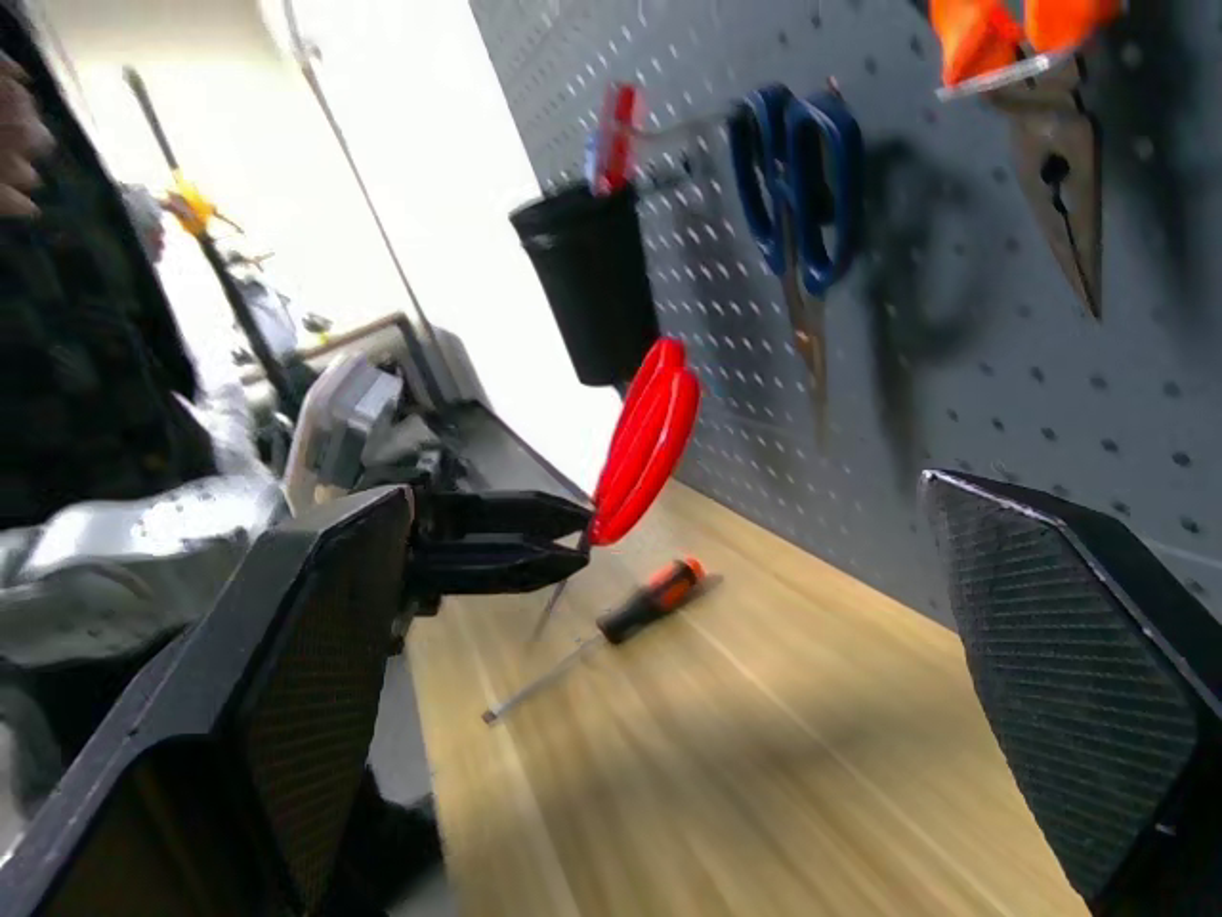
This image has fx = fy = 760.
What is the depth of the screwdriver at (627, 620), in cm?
53.8
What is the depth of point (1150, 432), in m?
0.240
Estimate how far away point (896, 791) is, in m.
0.342
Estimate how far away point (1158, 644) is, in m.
0.062
